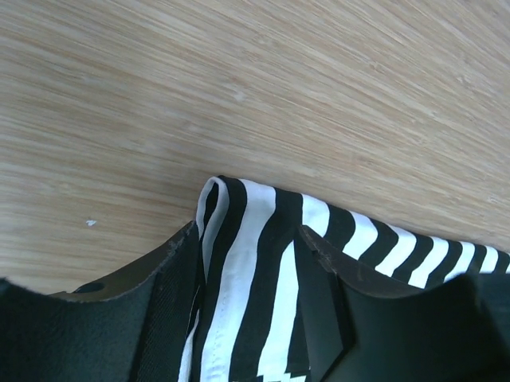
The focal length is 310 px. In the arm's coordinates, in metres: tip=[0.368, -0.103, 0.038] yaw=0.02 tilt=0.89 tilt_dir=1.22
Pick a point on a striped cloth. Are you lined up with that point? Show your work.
Striped cloth: pixel (247, 337)
Where the gripper would land, going straight down: (235, 225)
Offset right in the image ≈ 0.009 m
Offset up in the image ≈ -0.066 m
Image right, in the arm's axes = (cos(yaw), sin(yaw)) = (cos(0.02), sin(0.02)) = (1.000, 0.020)
Image up, in the arm's axes = (-sin(yaw), cos(yaw)) = (-0.020, 1.000)
Move = offset right * image right + offset up * image up = 0.009 * (1.000, 0.020) + (-0.066) * (-0.020, 1.000) = (0.010, -0.066) m
Target = tip + move = (0.368, -0.103) + (0.010, -0.066) = (0.378, -0.169) m
Distance to move = sqrt(0.010^2 + (-0.066)^2) = 0.067 m
Lined up (within 0.02 m)? 0.067 >= 0.02, so no
